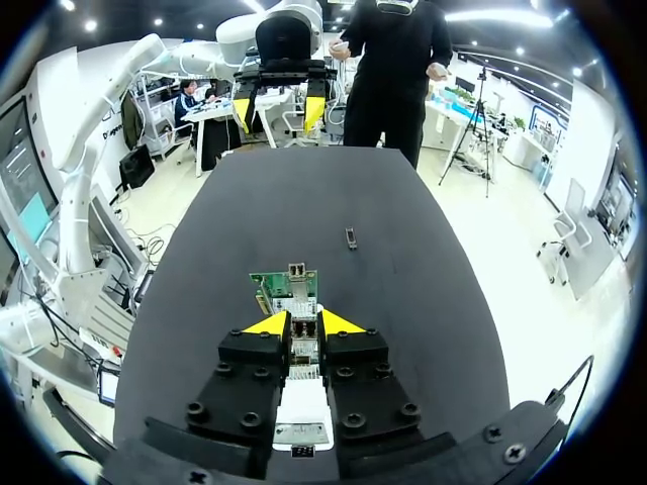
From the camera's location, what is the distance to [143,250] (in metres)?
1.435

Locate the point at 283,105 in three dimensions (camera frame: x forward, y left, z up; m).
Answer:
(2.061, 0.306, 1.458)

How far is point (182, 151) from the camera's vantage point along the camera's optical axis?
2.861 m

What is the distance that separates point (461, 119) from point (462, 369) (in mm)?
2456

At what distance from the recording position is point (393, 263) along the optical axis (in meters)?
0.375

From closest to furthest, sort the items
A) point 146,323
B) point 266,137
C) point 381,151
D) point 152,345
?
point 152,345 → point 146,323 → point 381,151 → point 266,137

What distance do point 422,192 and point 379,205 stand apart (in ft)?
0.504

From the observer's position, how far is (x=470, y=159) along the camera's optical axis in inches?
97.87

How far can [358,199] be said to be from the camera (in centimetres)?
50.9

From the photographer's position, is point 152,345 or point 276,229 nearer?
point 152,345

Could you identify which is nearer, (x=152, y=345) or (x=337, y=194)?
(x=152, y=345)

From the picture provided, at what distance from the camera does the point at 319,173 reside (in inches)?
23.68

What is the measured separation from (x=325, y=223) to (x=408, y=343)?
0.953 feet

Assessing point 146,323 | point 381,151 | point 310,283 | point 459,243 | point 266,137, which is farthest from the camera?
point 266,137

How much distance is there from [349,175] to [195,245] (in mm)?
446

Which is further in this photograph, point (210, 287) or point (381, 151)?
point (381, 151)

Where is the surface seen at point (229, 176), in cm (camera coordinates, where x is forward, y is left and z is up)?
(62.1, 25.4, 18.7)

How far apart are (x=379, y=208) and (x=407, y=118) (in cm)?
69.6

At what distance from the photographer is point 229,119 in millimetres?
1918

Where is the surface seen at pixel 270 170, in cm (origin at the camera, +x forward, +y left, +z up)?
(62.9, 12.4, 20.2)

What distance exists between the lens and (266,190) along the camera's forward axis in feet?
1.819

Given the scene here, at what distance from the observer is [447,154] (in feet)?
8.431

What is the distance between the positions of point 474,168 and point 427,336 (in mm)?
3154
